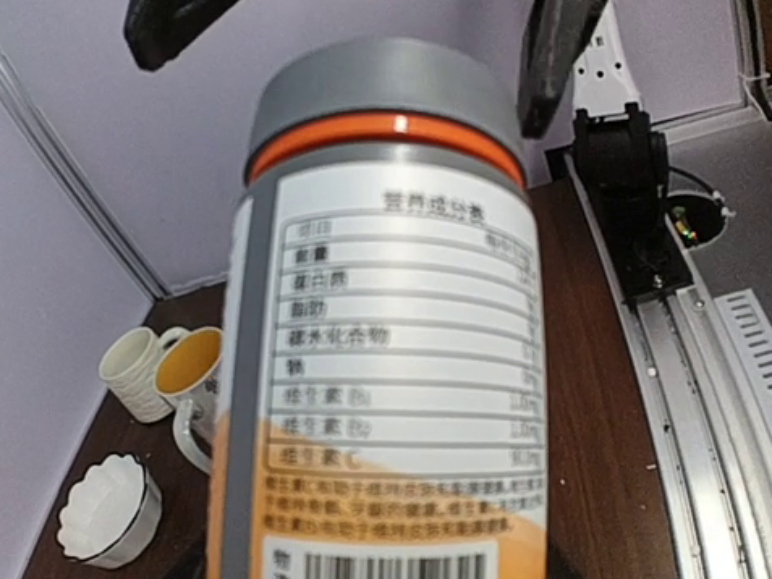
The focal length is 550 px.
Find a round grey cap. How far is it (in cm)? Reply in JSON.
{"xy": [368, 73], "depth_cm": 7.8}
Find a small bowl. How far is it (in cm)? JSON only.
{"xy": [112, 513], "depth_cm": 53.2}
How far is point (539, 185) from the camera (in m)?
0.68
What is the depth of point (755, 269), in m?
0.42
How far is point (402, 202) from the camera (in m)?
0.07
